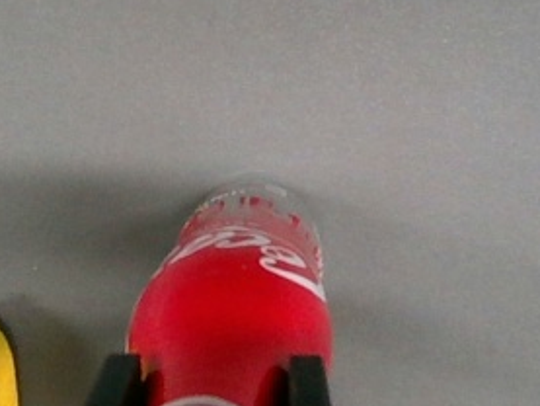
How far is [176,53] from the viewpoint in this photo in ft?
0.897

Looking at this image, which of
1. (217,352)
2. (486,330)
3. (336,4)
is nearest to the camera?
(217,352)

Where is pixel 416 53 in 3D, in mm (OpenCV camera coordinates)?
(54, -55, 274)

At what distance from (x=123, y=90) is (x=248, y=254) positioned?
0.123 meters

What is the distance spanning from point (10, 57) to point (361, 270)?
15.4 centimetres

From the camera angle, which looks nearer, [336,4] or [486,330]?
[336,4]

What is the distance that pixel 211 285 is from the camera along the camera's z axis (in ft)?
0.537

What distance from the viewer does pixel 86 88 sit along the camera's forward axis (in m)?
0.275

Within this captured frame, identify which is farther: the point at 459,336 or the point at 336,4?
the point at 459,336

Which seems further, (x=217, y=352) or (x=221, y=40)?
(x=221, y=40)

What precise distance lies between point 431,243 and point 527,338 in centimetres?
5.3

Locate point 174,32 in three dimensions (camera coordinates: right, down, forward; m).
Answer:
(-0.035, -0.063, 0.272)

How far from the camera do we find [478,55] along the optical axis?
0.275 meters

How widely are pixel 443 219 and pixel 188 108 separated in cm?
10.4

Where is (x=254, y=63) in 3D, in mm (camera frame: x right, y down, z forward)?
(-6, -52, 274)

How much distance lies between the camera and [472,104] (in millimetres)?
278

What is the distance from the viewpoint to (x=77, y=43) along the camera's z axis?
0.272m

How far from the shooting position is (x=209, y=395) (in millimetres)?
132

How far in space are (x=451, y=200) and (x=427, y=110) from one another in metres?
0.035

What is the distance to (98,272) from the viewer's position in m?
0.287

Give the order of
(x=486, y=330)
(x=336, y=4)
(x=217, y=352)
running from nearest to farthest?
(x=217, y=352), (x=336, y=4), (x=486, y=330)

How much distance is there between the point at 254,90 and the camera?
0.906 ft

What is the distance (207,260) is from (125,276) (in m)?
0.121
